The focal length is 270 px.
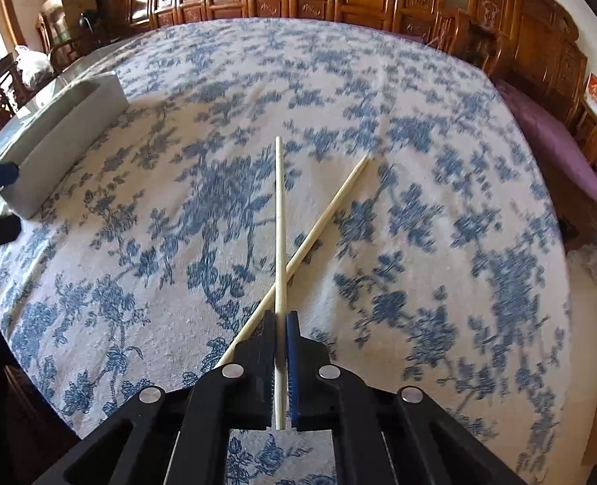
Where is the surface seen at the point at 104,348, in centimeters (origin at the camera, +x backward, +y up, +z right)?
(-12.0, -6.4, -11.8)

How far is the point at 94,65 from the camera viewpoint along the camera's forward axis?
0.446 meters

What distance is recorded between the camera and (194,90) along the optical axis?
0.271m

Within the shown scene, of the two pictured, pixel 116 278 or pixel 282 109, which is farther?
pixel 282 109

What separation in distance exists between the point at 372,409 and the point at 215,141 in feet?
0.732

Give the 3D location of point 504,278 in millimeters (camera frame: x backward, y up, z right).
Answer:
(-152, -24, 155)

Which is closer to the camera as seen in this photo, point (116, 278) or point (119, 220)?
point (116, 278)

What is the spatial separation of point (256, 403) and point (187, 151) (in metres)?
0.206

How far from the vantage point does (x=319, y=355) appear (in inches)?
3.57

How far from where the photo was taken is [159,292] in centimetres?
14.2

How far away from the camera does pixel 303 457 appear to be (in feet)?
0.324

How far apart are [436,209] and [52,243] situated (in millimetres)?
319

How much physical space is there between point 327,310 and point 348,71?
12.55 inches

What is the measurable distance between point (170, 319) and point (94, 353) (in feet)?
0.200

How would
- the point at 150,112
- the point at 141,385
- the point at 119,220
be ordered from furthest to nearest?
the point at 150,112, the point at 119,220, the point at 141,385

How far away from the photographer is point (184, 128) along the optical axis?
0.741 ft

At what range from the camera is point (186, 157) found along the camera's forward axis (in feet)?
0.663

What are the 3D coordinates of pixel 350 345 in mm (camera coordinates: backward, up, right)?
(-130, -54, 28)

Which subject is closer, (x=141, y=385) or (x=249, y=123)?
(x=141, y=385)

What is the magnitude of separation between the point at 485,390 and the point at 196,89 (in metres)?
0.402

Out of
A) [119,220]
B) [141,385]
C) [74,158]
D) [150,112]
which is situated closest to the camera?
[141,385]

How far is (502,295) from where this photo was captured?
0.145 m

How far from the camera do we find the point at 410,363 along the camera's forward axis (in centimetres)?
12.5
